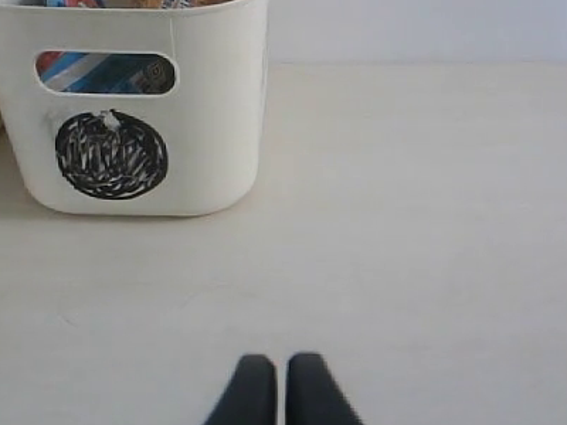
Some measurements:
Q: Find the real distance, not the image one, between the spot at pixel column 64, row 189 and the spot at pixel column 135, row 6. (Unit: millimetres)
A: About 157 millimetres.
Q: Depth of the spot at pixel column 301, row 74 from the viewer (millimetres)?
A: About 653 millimetres.
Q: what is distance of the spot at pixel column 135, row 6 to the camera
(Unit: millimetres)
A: About 517 millimetres.
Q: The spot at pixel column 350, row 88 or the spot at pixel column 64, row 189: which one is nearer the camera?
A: The spot at pixel column 64, row 189.
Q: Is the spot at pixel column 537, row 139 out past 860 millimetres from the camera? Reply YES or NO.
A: NO.
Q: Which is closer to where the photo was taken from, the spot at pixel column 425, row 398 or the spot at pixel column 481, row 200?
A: The spot at pixel column 425, row 398.
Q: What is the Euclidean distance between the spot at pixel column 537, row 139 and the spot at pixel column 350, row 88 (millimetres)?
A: About 169 millimetres.
